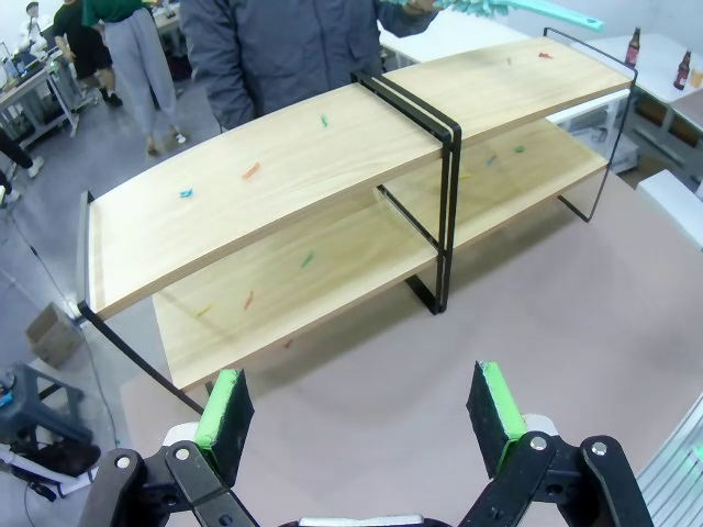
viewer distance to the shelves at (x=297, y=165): 0.416 m
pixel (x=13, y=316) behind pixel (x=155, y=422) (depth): 1.197 m
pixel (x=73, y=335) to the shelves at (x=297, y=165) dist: 1.881 m
